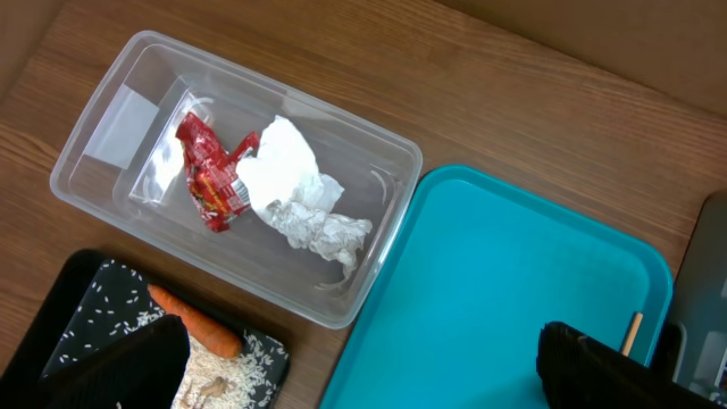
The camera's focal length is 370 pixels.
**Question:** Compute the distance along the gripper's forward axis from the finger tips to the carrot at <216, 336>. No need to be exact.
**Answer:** 9 inches ahead.

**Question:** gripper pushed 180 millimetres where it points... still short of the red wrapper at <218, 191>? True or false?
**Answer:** True.

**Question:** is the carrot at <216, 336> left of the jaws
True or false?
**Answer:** True.

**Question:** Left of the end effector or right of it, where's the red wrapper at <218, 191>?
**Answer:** Should be left.

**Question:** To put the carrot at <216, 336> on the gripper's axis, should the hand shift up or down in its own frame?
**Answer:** To aim directly at the carrot at <216, 336>, the end effector must shift, in its own frame, down.

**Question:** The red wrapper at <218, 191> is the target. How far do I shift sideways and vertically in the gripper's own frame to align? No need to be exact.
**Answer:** Move the gripper 6 inches left and 4 inches down.

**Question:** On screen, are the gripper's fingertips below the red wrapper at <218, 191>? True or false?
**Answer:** True.

